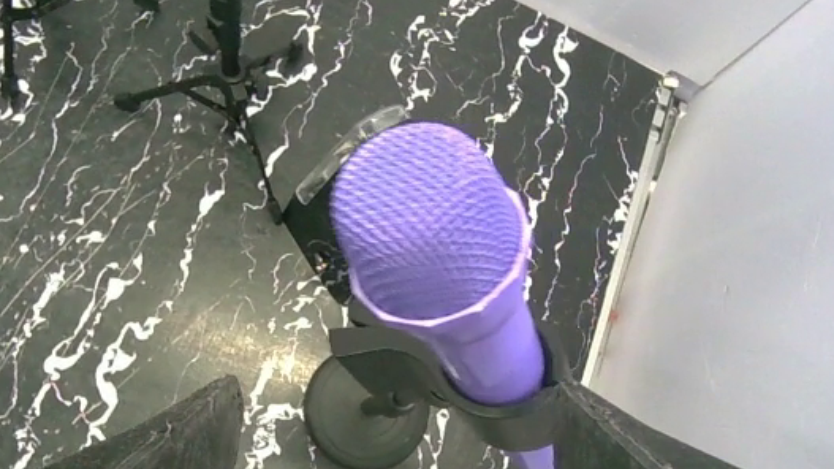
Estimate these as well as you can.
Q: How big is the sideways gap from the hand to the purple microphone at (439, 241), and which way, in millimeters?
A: 11 millimeters right
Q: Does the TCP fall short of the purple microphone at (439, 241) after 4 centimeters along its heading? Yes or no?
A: No
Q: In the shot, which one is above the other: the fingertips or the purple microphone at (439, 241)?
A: The purple microphone at (439, 241)
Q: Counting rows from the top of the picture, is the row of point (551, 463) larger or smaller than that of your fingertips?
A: Larger
